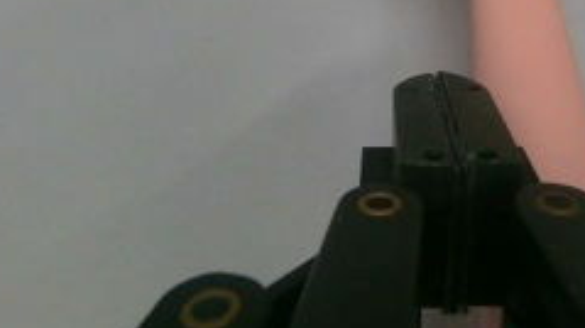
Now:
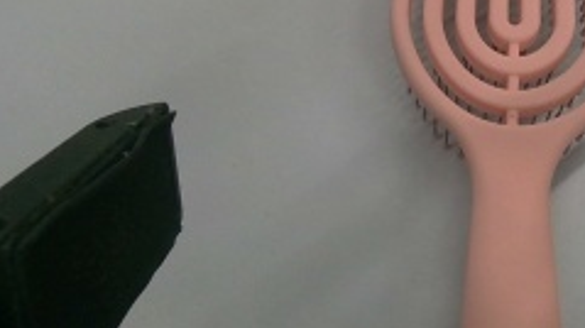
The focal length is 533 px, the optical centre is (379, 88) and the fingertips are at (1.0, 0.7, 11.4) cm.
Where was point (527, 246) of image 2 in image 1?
[536, 18]
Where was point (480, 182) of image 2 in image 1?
out of view
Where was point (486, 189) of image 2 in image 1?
out of view
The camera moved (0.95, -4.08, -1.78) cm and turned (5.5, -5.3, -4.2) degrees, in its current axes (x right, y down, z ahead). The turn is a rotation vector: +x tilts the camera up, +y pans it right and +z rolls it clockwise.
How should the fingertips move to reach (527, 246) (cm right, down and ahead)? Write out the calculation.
In image 1: (536, 18)
Lens distortion: small
Without the rotation = (536, 18) rotated by (-5.5, 5.3, 4.2) degrees = (593, 82)
Parallax in y = 82 - 246 = -164 px
Pixels from centre = 82 - 88 = -6 px
Depth = (focal length * move down - pixels from centre * move ahead) / parallax = (533 * (-4.08) - (-6) * (-1.78)) / (-164) = (-2174.64 - 10.68) / (-164) = -2185.32 / (-164) = 13.3 cm
Right of the camera = (x - centre x) * depth / focal length = (527 - 379) * 13.3 / 533 = 3.7 cm
Down from the camera = (y - centre y) * depth / focal length = (246 - 88) * 13.3 / 533 = 3.9 cm
Offset = (right, down, depth) - fingertips = (3.7, 3.9, 13.3) - (1.0, 0.7, 11.4) = (2.7, 3.2, 1.9) cm
Between the fingers? no
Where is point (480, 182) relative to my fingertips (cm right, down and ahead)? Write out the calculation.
In image 1: out of view, so can't triangulate
Estimated depth ≈ 14.1 cm
Right of the camera = (x - centre x) * depth / focal length = (480 - 379) * 14.1 / 533 = 2.7 cm
Down from the camera = (y - centre y) * depth / focal length = (182 - 88) * 14.1 / 533 = 2.5 cm
Offset = (right, down, depth) - fingertips = (2.7, 2.5, 14.1) - (1.0, 0.7, 11.4) = (1.7, 1.8, 2.7) cm
Between the fingers? no
